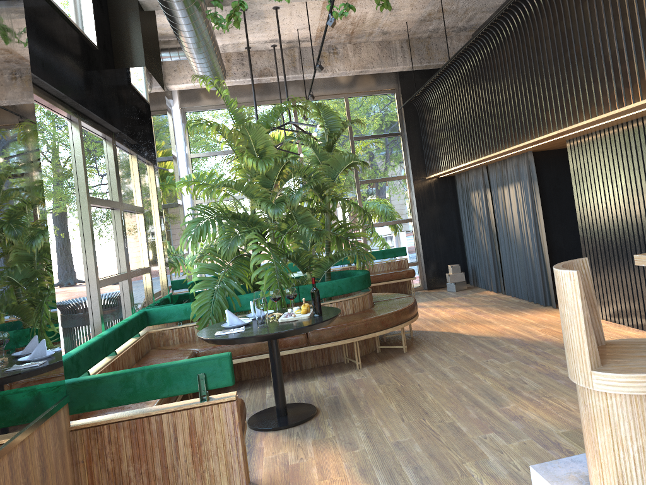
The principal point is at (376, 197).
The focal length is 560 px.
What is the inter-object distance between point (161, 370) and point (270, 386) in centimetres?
260

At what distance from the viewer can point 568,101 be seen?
541cm

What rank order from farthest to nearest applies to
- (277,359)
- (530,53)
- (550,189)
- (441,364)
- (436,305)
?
(436,305)
(550,189)
(530,53)
(441,364)
(277,359)

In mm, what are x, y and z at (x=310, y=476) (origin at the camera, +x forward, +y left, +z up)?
(3247, 382, -1615)

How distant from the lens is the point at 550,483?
252 centimetres

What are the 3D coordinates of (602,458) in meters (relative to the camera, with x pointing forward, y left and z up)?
(2.28, -0.92, -1.06)

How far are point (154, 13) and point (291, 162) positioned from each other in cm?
264

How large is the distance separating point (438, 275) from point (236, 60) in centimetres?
516

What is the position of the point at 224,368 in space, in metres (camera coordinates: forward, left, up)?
(2.85, 0.77, -0.87)

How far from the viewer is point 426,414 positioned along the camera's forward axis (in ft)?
13.1

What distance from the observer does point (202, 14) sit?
540cm

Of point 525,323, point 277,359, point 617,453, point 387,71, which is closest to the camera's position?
point 617,453

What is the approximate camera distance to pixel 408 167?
10475mm

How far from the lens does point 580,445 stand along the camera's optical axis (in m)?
3.18

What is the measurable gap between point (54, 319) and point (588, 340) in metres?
2.43

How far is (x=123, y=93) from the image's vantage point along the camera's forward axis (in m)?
5.66

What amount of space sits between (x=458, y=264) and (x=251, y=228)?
4.77 meters

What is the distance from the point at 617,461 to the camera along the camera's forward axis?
2222 millimetres

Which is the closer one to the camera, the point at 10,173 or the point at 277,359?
the point at 10,173

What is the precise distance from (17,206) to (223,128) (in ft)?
12.1

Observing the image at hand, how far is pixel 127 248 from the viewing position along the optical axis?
220 inches

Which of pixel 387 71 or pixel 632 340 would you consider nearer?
pixel 632 340

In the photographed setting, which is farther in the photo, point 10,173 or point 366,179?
point 366,179
